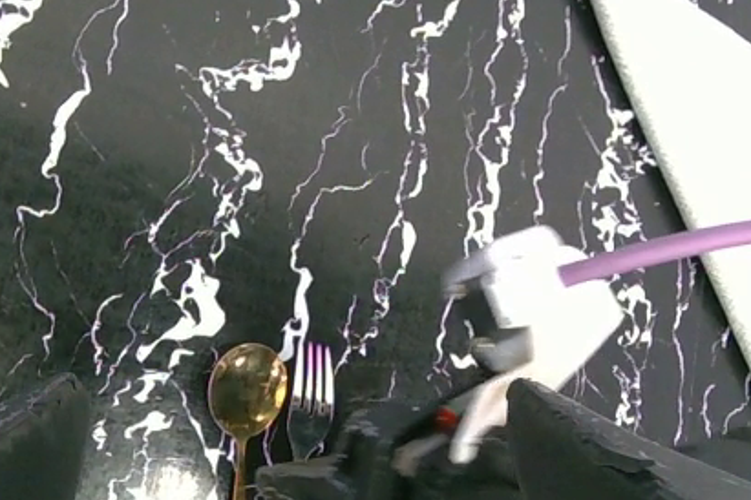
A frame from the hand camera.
the spoon left/right of gripper:
left
gap fingertips the fork:
23.2 centimetres
